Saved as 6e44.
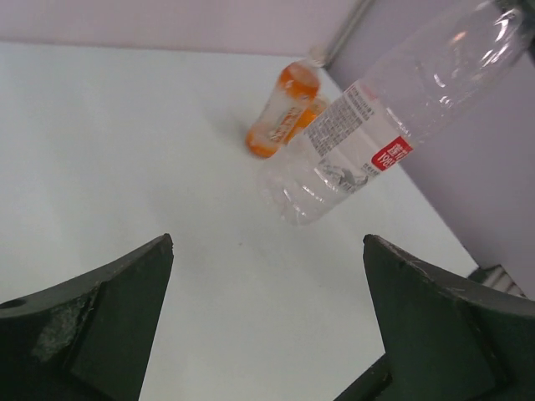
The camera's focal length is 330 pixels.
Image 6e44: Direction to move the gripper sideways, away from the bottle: left.
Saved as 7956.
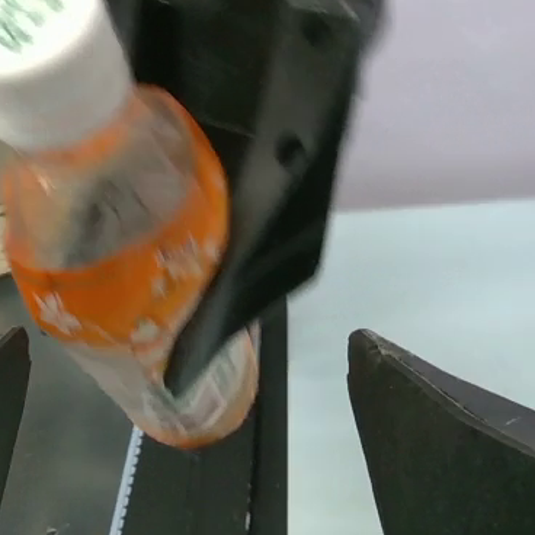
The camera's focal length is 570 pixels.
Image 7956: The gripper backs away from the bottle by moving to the right.
